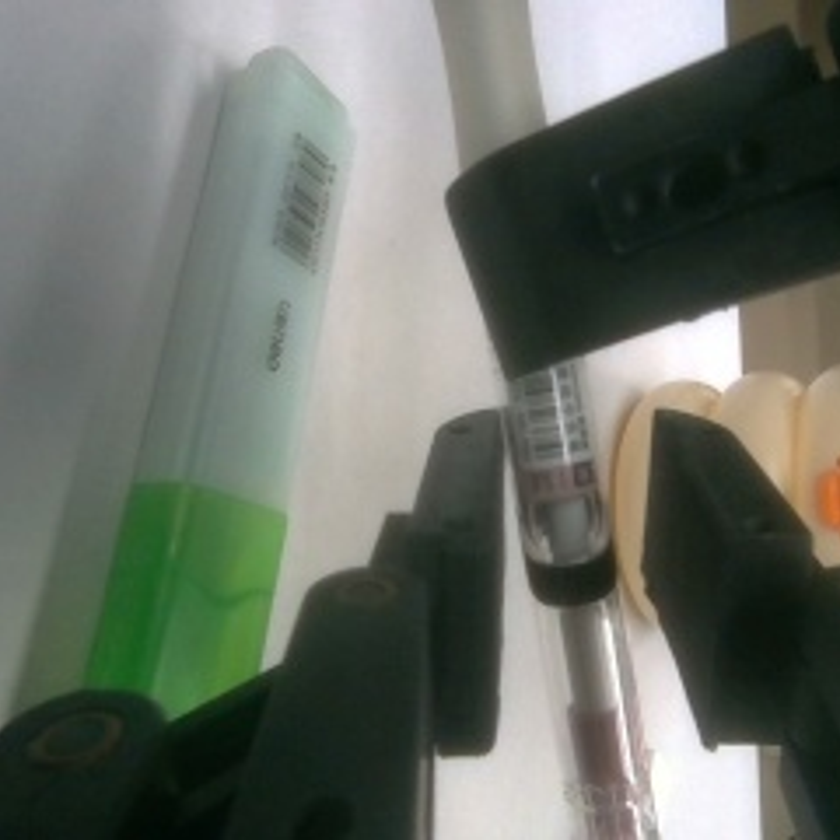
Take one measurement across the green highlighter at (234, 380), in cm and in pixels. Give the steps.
Actual span: about 2.2 cm
Opposite edges: (163, 364), (303, 397)
Span in the image = sqrt((303 - 163)^2 + (397 - 364)^2) = 144 px
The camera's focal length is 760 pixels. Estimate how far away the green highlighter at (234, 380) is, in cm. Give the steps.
Depth = focal length * actual span / span in the image = 760 * 2.2 / 144 = 11.6 cm
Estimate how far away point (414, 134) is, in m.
0.189
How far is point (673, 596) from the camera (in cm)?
8.8
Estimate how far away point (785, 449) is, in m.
0.250
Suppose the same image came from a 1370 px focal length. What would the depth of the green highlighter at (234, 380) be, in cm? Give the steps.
Depth = focal length * actual span / span in the image = 1370 * 2.2 / 144 = 20.9 cm
